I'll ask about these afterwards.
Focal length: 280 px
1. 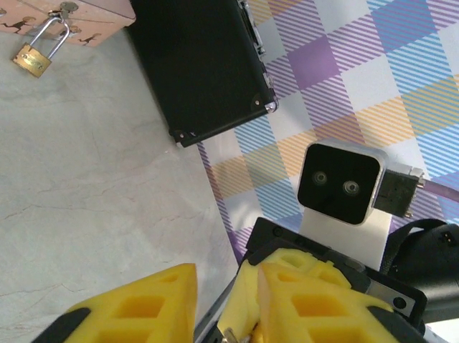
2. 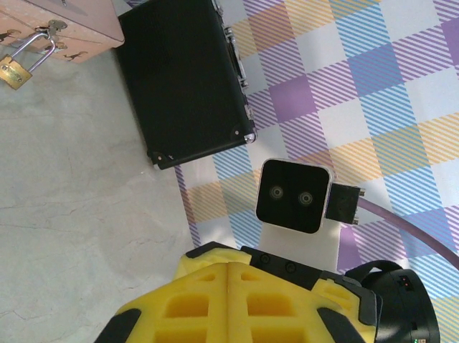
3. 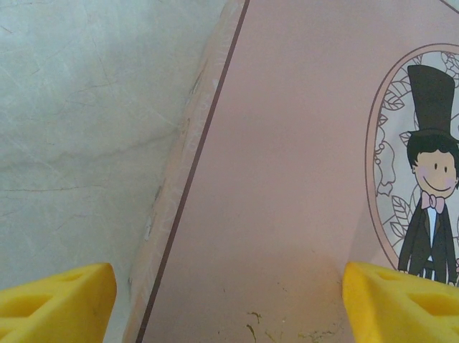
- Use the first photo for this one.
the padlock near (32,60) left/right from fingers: 22.0 cm left
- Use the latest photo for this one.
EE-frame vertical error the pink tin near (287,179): 2.8 cm up
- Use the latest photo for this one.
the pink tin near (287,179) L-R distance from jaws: 2.0 cm right
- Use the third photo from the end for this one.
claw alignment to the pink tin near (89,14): 16.8 cm left / 9.7 cm up
